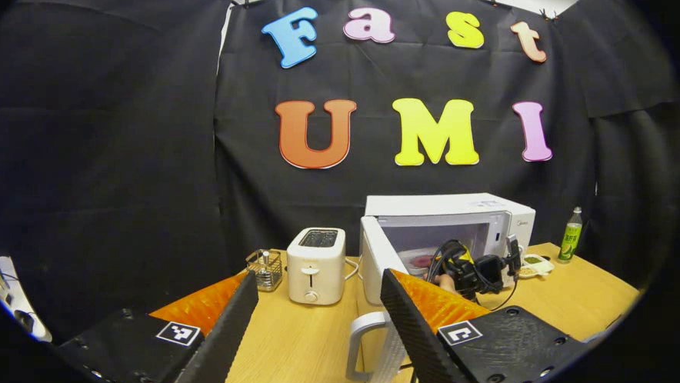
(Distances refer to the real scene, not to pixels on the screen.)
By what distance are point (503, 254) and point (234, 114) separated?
1028 millimetres

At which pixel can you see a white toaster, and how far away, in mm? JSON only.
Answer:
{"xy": [316, 265], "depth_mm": 478}

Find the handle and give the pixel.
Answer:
(365,349)

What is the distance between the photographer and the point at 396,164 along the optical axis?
0.881 metres

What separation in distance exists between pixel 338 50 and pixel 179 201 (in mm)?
915

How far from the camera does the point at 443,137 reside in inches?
33.53

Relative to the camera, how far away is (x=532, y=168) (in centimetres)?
78.6

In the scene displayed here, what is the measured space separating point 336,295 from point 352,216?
0.426 m

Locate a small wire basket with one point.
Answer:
(265, 269)

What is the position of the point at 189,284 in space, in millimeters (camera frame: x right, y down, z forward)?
(-568, 426, 763)

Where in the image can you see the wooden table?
[298, 358]

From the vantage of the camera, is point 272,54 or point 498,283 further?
point 272,54

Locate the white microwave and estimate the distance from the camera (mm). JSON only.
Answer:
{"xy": [452, 205], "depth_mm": 543}

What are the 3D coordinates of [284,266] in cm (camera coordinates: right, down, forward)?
(-16.0, 25.4, 68.4)

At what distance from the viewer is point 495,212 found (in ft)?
1.531

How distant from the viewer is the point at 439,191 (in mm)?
866

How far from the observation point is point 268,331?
1.287ft

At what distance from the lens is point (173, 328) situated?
65 mm

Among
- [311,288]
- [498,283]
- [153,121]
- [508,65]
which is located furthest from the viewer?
[508,65]

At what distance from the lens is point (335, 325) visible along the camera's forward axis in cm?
43.0

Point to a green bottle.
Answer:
[573, 234]

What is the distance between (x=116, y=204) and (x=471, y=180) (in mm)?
1232

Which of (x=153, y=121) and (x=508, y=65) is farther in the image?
(x=508, y=65)
